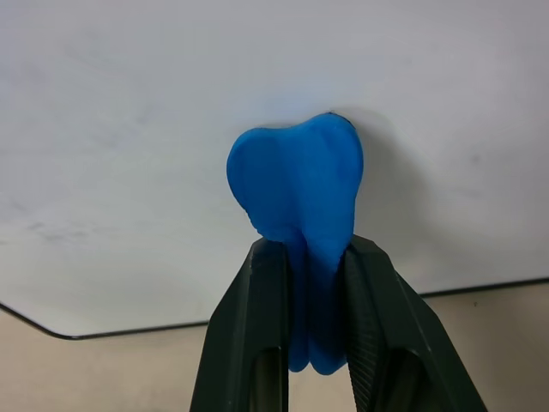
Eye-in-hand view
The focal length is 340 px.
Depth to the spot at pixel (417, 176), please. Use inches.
3.9
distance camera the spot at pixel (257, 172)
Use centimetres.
8.3
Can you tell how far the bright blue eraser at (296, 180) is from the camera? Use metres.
0.082
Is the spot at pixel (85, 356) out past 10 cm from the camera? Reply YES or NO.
YES
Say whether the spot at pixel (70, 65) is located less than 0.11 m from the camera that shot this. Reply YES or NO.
YES
